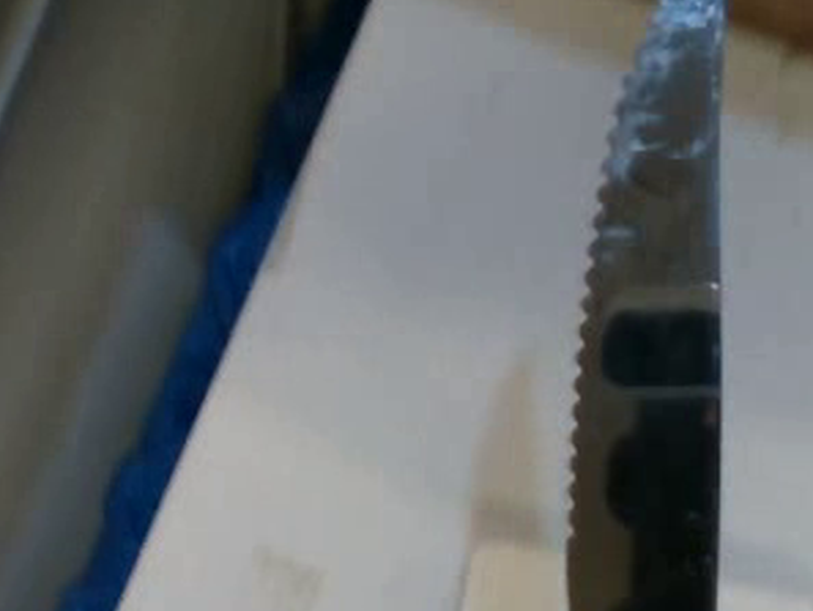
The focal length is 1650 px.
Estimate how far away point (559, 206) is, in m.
0.38
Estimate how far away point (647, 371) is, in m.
0.16
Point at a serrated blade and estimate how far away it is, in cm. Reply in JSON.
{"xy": [647, 439], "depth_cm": 15.8}
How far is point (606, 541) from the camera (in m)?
0.16
